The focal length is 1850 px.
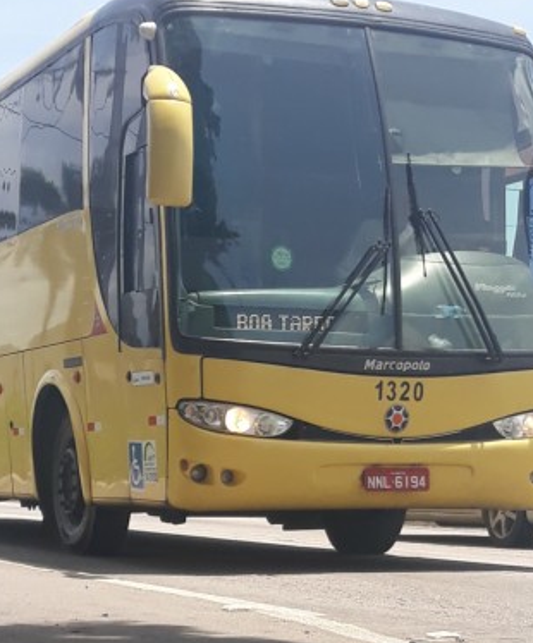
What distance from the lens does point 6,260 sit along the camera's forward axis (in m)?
15.3

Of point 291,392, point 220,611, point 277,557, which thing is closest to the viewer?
point 220,611

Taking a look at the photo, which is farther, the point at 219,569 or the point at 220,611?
the point at 219,569

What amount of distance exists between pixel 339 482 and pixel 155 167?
2.43 metres

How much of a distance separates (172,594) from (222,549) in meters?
5.44

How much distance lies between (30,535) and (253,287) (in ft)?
23.6

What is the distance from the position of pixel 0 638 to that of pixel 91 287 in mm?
4973

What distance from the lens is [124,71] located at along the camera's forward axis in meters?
12.5

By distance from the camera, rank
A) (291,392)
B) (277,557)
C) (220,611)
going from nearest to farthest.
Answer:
(220,611)
(291,392)
(277,557)

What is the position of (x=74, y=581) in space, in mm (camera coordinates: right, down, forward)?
(-1182, 1603, 11432)

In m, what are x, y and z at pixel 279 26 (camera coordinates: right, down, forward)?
(0.09, -2.00, 12.47)

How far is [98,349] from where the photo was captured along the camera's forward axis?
12.9 metres

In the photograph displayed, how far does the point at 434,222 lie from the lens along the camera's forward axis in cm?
1234

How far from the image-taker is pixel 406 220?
40.2 ft

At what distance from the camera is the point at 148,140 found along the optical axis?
37.0 ft

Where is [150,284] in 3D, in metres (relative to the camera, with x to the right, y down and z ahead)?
(-0.75, -0.24, 11.97)

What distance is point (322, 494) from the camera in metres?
12.0

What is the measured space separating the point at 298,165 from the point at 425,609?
11.2 feet

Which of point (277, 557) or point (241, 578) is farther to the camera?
point (277, 557)

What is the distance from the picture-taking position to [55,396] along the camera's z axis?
46.4 feet

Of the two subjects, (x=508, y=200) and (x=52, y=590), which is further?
(x=508, y=200)

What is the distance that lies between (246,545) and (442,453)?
4.93m

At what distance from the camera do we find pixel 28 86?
1507cm
